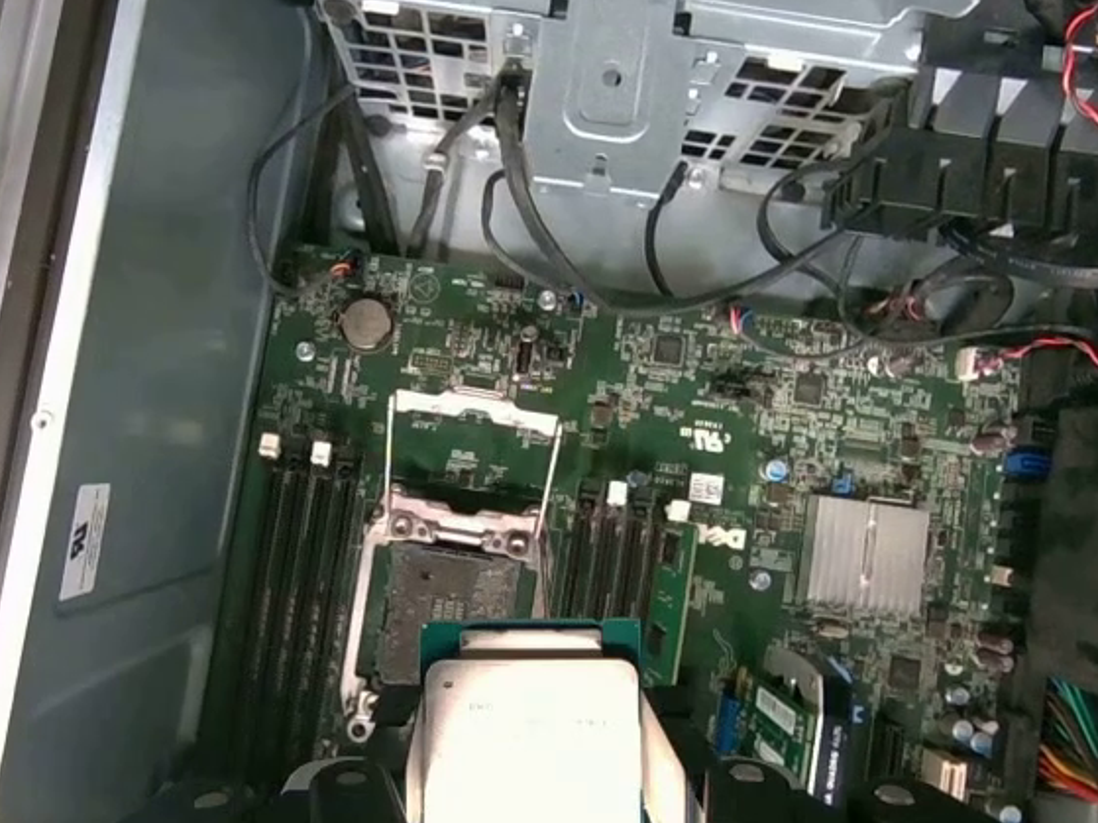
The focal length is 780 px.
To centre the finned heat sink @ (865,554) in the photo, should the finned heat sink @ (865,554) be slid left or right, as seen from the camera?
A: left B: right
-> A: left
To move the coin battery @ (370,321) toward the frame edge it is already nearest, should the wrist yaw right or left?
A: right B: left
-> A: right
